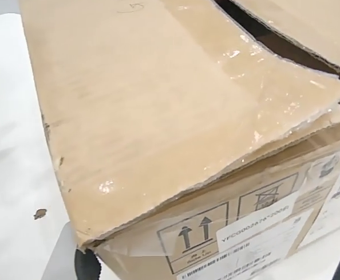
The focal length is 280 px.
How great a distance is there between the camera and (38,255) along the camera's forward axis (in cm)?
27.9

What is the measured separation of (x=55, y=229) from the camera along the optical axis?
11.73 inches

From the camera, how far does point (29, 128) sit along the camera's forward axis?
41.4 cm

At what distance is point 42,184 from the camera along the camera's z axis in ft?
1.12

